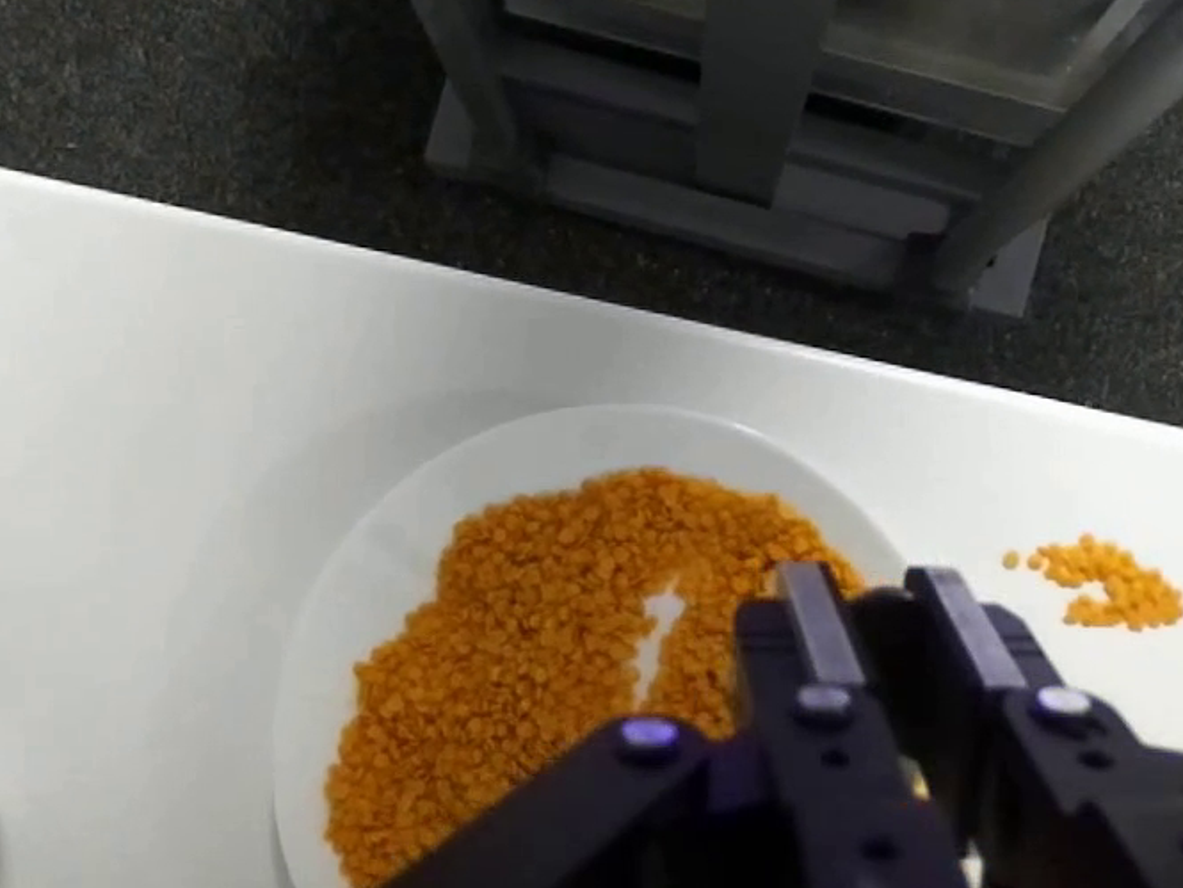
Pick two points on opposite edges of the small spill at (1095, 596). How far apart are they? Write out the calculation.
Physical size ≈ 2.4 cm
Edges: (1082, 623), (1120, 547)
Size in pixels = √((1120 − 1082)² + (623 − 547)²) = 85 px
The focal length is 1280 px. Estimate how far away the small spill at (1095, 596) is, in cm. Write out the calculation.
Distance = focal length × physical size ÷ size in pixels = 1280 × 2.4 ÷ 85 = 36.1 cm
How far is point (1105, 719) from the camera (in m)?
0.128
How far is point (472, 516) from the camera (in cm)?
35.0
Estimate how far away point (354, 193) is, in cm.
124.2
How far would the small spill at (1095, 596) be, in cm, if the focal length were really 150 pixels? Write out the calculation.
Distance = focal length × physical size ÷ size in pixels = 150 × 2.4 ÷ 85 = 4.2 cm
